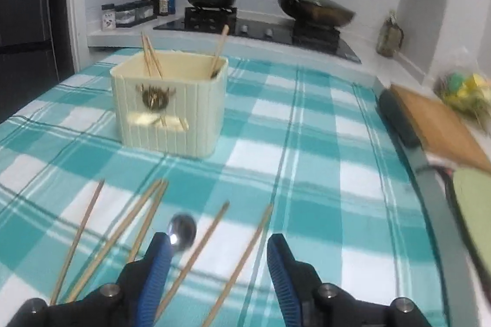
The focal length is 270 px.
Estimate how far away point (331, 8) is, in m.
0.729
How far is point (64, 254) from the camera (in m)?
0.254
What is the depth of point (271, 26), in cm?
104.2
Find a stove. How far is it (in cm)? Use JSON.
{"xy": [300, 35], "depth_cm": 88.7}
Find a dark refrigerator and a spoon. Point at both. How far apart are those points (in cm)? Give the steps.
Dark refrigerator: at (18, 17), depth ~ 79.4 cm
Spoon: at (182, 225), depth ~ 27.9 cm
Offset across the image ~ 112.1 cm
Depth offset = 79.4 - 27.9 = 51.5 cm
Straight-line distance = sqrt(offset across the image**2 + depth offset**2) = sqrt(112.1**2 + 51.5**2) = 123.4 cm
